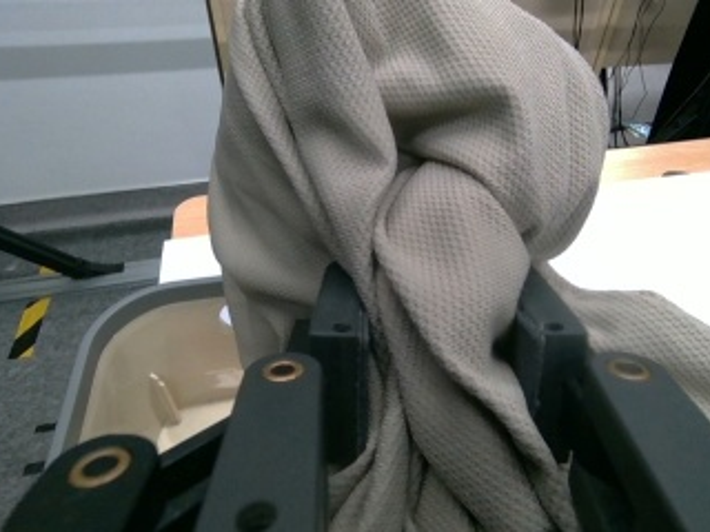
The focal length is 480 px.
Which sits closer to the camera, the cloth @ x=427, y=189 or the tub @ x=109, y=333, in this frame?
The cloth is in front.

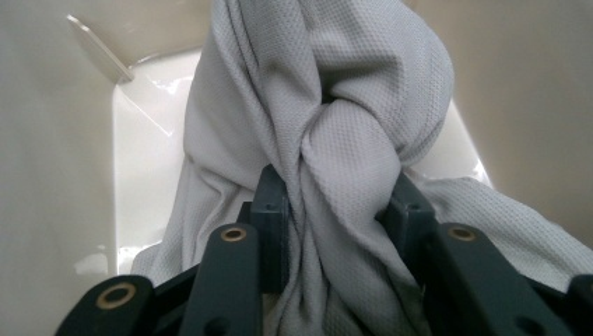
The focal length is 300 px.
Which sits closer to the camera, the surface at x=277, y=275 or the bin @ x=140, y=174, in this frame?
The surface at x=277, y=275 is in front.

